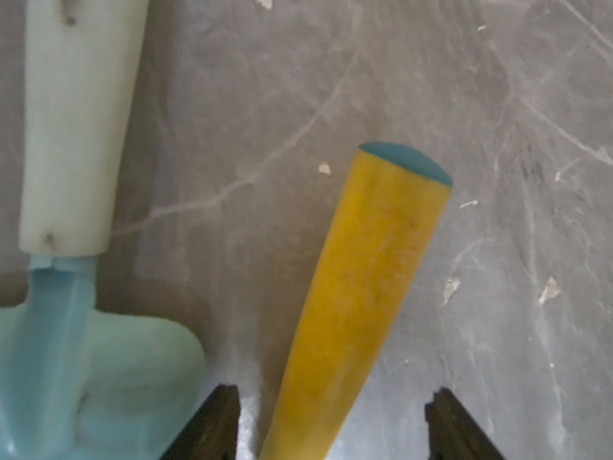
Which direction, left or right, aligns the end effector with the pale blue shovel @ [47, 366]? left
